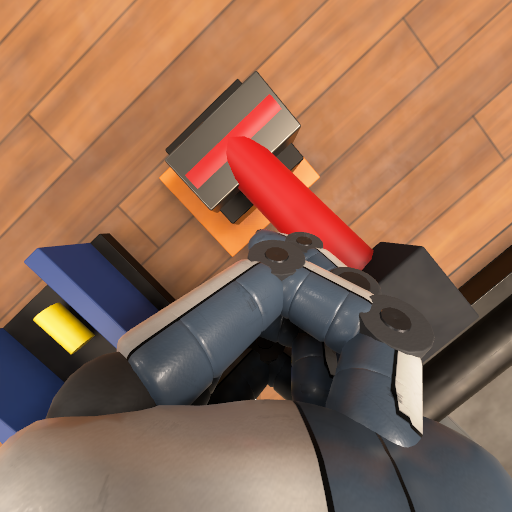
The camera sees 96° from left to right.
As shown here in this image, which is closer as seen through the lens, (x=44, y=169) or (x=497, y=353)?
(x=44, y=169)

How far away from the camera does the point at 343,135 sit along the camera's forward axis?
353 mm

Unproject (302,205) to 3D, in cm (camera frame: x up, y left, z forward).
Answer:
(3.9, -3.6, 17.7)

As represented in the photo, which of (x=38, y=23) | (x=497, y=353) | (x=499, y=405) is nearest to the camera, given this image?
(x=38, y=23)

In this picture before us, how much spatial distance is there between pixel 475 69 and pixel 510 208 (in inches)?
8.78

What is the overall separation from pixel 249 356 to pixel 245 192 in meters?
0.150

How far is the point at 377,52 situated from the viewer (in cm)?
33.9

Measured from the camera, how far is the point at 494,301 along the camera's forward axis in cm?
35.0

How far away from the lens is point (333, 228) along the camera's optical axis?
171mm

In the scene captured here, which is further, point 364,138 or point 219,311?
point 364,138

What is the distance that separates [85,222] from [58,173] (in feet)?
0.269

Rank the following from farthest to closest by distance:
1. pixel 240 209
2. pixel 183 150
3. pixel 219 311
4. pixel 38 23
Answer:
pixel 38 23, pixel 240 209, pixel 183 150, pixel 219 311

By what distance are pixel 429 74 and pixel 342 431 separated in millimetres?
500

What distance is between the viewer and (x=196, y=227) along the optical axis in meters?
0.365

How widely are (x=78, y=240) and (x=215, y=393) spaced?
39.8 centimetres

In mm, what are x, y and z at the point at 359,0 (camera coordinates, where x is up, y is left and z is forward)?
(370, -150, 330)

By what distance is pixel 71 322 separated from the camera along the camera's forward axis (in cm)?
33.1

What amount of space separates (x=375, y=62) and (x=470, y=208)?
0.899 feet

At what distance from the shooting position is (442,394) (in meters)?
0.447

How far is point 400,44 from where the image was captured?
33.8 cm

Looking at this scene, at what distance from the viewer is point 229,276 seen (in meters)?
0.060

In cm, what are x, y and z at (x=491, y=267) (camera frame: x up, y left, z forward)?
(-1.9, -38.8, 37.5)

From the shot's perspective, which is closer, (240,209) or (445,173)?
(240,209)
